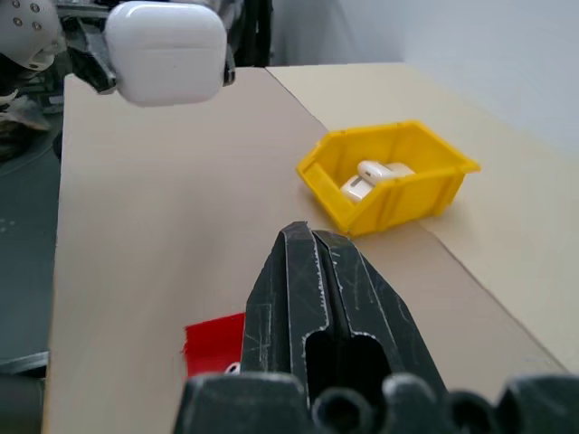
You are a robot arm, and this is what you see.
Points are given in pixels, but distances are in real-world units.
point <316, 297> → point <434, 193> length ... 37.8 centimeters
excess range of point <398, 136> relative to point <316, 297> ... 40.9 centimeters
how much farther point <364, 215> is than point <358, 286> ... 30.1 centimeters
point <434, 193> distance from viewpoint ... 40.0 centimeters
